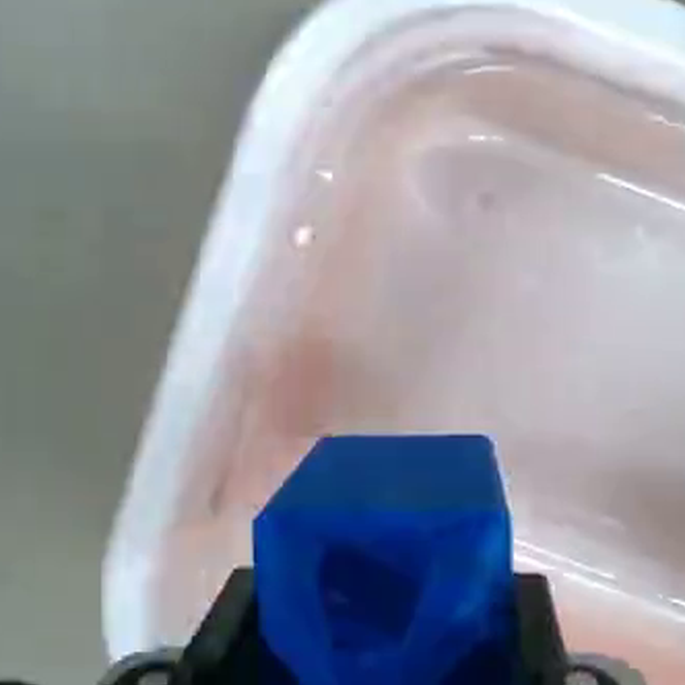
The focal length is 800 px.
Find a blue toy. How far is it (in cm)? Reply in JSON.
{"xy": [386, 607], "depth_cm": 13.3}
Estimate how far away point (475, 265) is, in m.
0.320
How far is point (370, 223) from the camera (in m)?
0.311
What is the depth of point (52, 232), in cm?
34.0
